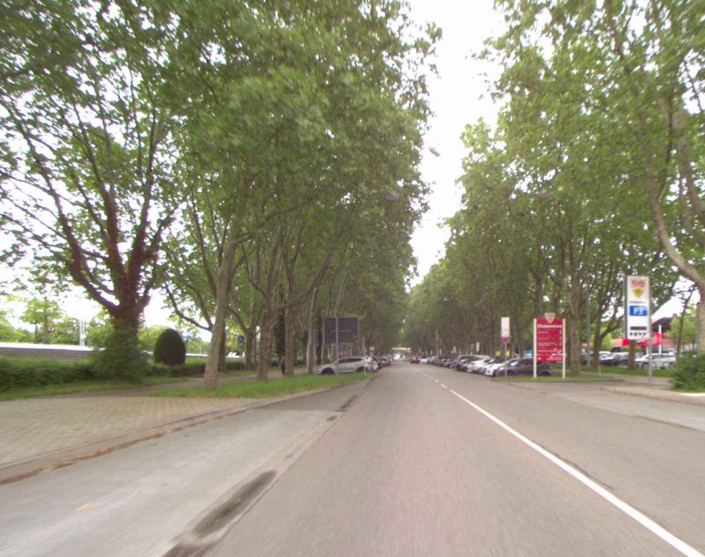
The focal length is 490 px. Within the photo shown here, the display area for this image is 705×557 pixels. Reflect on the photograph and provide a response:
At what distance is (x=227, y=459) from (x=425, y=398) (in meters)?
11.0

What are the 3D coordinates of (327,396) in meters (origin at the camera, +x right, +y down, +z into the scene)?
(-0.94, 4.90, 20.17)

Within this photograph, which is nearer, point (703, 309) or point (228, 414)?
point (228, 414)

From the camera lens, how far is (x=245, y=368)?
46411 mm

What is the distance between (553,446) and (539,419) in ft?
12.2

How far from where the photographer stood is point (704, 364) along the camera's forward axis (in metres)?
16.2

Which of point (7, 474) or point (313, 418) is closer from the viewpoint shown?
point (7, 474)

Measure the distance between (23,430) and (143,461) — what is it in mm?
3861

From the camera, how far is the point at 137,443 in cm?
925

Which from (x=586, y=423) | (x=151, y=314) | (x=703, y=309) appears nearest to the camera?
(x=586, y=423)

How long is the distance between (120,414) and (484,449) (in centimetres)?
926

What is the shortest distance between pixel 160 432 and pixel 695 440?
10618 millimetres

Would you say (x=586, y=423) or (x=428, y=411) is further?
(x=428, y=411)

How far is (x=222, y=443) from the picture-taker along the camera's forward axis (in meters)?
9.59

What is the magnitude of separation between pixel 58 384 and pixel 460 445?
65.4 feet

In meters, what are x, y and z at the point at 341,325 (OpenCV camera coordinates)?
(-0.59, 3.44, 35.94)

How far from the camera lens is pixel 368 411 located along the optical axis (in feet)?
48.3

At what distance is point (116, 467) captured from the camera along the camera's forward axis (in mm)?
7686

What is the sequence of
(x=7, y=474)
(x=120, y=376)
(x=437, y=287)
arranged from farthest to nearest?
(x=437, y=287) → (x=120, y=376) → (x=7, y=474)

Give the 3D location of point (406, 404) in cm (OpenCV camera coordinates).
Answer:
(185, 422, 1602)

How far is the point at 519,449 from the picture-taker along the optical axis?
7.70 meters

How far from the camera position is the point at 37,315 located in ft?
187

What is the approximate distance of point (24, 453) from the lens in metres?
7.93
